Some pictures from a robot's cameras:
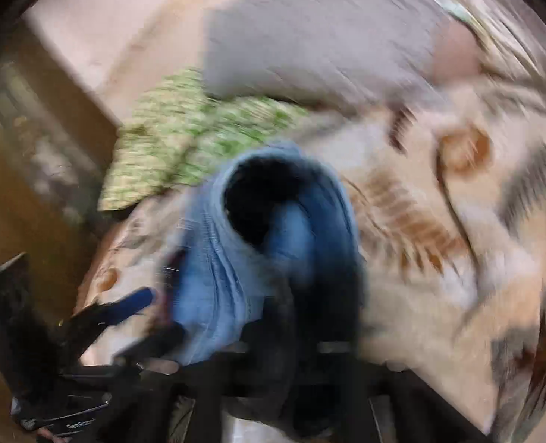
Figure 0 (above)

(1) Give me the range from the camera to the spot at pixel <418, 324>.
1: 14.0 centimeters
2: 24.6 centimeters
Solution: 1
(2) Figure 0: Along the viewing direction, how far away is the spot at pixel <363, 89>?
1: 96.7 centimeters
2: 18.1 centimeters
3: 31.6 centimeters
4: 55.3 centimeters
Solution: 3
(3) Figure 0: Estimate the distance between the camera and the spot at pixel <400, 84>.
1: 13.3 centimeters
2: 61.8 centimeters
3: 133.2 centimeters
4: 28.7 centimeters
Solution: 4
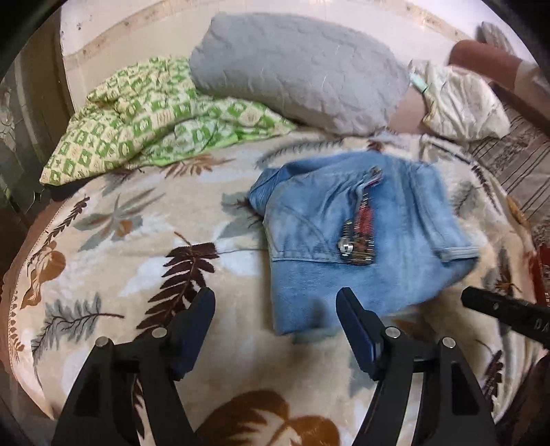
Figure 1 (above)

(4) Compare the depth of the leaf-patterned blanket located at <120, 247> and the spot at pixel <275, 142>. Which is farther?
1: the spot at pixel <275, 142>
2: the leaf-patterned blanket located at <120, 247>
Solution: 1
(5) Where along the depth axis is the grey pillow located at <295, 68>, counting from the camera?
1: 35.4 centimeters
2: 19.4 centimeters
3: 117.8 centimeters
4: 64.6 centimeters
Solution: 1
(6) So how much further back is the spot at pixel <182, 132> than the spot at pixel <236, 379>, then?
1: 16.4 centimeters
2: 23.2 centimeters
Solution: 2
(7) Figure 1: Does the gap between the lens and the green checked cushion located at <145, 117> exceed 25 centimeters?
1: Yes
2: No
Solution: 1
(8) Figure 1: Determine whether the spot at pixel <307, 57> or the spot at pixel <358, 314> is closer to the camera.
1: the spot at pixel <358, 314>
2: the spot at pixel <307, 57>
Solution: 1
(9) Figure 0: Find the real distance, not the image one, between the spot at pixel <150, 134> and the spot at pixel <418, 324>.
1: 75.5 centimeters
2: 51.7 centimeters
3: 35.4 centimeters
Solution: 1
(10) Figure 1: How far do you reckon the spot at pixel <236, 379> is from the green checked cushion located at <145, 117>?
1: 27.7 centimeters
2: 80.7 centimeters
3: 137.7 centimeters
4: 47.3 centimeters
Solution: 4
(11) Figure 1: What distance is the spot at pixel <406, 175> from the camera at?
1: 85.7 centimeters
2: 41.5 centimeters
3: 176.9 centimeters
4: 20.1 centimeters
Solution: 4
